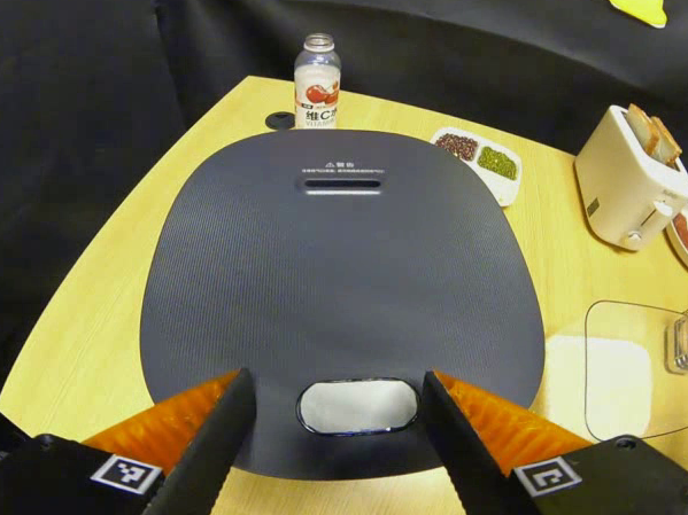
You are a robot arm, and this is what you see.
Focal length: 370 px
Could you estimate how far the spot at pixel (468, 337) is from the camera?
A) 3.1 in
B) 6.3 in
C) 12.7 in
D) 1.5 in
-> B
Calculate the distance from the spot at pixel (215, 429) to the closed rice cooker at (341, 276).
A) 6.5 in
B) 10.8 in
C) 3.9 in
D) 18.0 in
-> C
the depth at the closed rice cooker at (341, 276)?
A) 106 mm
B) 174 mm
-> B
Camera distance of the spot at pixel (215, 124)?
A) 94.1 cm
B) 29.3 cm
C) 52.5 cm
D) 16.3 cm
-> C
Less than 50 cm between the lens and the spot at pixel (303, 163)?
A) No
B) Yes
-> B
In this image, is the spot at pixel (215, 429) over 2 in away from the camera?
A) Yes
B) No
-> A
